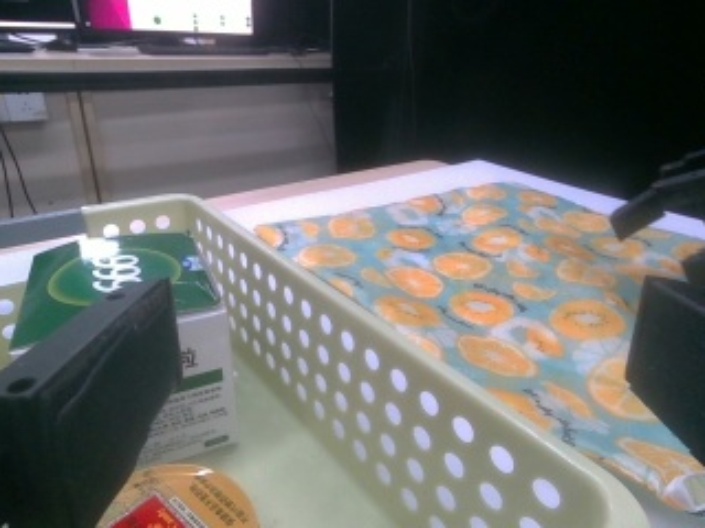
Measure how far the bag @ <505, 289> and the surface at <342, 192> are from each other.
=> about 260 mm
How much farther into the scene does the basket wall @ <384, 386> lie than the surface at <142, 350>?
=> about 100 mm
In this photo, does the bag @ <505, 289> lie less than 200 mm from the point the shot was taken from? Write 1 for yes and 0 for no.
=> 0
